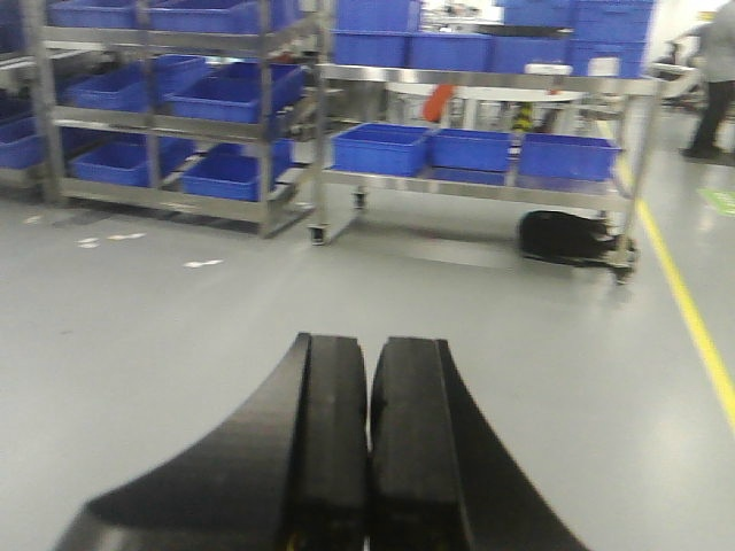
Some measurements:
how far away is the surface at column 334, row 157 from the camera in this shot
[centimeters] 271.9 cm
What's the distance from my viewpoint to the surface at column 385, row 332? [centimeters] 199.9 cm
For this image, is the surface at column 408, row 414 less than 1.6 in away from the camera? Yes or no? no
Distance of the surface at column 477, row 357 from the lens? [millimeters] 1857 mm
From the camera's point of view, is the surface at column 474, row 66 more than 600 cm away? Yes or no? no
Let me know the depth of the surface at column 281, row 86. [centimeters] 288.9 cm
